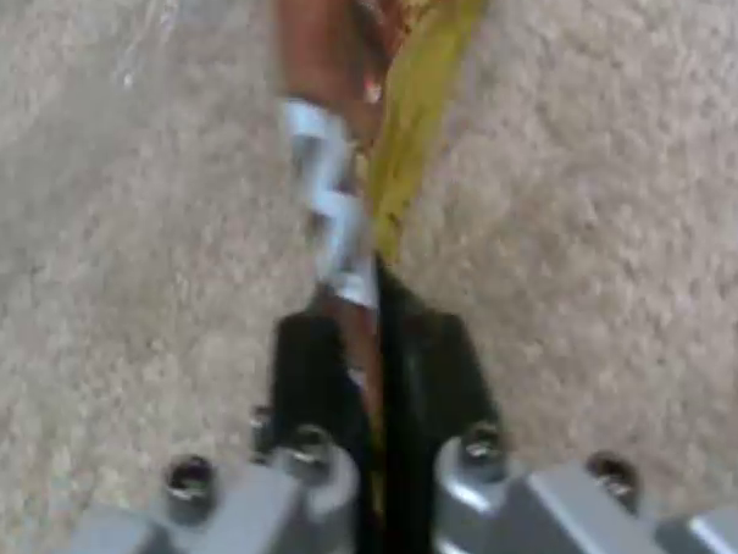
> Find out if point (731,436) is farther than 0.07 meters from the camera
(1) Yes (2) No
(1) Yes
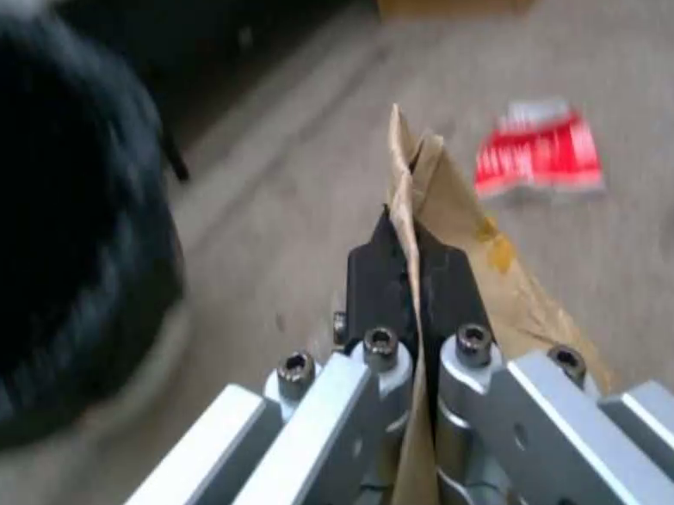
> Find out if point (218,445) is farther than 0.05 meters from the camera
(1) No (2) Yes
(2) Yes
